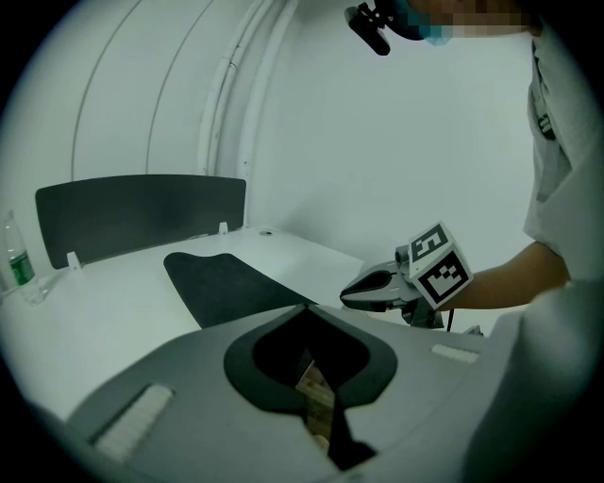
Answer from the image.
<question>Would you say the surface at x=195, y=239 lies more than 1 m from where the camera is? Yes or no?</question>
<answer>no</answer>
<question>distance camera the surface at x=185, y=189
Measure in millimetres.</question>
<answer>Roughly 408 mm.</answer>
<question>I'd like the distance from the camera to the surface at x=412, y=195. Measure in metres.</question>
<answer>Roughly 0.488 m from the viewpoint.</answer>
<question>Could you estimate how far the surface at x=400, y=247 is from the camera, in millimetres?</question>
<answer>Approximately 196 mm.</answer>
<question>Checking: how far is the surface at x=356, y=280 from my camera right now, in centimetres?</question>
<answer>It's about 24.6 cm away.</answer>
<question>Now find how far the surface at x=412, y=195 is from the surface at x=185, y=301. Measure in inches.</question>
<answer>That's roughly 31.5 in.</answer>
